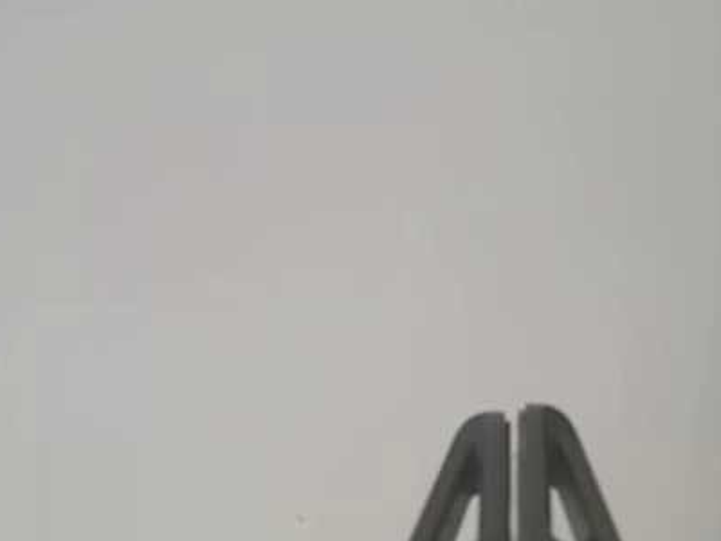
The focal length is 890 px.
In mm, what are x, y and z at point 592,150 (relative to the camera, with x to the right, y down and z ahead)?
(151, -79, 574)

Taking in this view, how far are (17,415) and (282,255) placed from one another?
0.760 feet

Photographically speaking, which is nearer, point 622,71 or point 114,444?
point 622,71

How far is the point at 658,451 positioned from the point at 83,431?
1.403 feet

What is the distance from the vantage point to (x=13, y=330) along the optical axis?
668mm

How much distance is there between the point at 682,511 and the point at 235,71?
47.0 cm

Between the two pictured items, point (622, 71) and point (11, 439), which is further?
point (11, 439)

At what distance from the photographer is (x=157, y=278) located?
2.100 feet

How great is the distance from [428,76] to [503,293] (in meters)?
0.161

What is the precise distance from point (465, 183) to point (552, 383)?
166mm

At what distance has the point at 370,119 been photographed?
58.7cm

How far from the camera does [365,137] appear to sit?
592 mm

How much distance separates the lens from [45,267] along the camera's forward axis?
2.124ft

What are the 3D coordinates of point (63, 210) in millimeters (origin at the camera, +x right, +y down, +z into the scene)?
(-194, -39, 627)

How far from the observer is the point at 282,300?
649mm

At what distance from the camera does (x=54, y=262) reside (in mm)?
644

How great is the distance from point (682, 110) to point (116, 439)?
1.507 feet

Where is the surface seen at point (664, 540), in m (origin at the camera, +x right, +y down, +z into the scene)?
(0.242, 0.218, 0.689)

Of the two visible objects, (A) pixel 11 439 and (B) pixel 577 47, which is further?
(A) pixel 11 439

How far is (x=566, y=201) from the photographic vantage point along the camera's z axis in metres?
0.591

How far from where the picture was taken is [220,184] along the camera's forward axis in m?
0.618
